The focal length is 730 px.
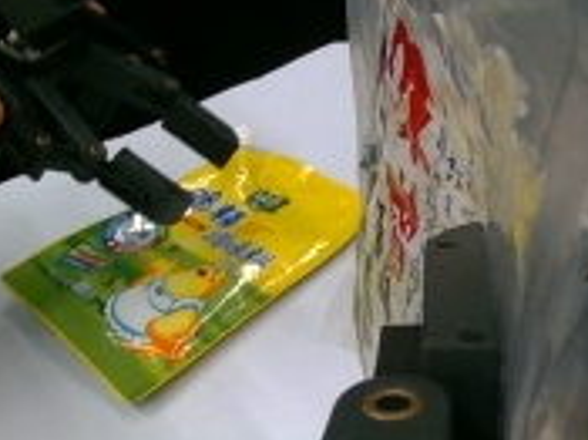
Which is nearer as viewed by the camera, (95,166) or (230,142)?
(95,166)

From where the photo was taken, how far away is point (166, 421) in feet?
1.40

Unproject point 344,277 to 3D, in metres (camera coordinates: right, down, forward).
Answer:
(0.034, 0.037, 0.474)

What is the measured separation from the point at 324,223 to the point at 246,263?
6.0 centimetres

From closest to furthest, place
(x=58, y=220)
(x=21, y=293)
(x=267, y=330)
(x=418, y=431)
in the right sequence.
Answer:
(x=418, y=431), (x=267, y=330), (x=21, y=293), (x=58, y=220)

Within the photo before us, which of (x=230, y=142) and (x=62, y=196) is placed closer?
(x=230, y=142)

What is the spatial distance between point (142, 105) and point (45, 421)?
18.6cm

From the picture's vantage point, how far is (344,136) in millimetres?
584

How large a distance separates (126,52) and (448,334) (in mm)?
359

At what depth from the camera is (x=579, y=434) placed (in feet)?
0.23

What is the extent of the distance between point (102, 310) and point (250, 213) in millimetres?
118

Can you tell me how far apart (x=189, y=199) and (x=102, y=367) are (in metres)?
0.13

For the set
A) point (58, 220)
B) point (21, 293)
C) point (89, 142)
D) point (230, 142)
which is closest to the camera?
point (89, 142)

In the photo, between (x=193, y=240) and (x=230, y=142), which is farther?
(x=193, y=240)

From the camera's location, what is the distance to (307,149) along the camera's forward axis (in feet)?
1.90

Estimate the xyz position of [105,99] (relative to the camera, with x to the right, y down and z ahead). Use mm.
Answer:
(-93, -62, 408)

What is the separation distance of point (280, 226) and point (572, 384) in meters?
0.44

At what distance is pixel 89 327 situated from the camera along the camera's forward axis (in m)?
0.46

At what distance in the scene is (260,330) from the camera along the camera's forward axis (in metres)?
0.46

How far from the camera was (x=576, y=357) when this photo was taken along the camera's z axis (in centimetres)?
6.9

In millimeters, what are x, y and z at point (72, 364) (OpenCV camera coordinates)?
(-127, 86, 470)

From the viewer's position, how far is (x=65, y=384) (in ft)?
1.51

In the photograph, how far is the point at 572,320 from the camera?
68 millimetres
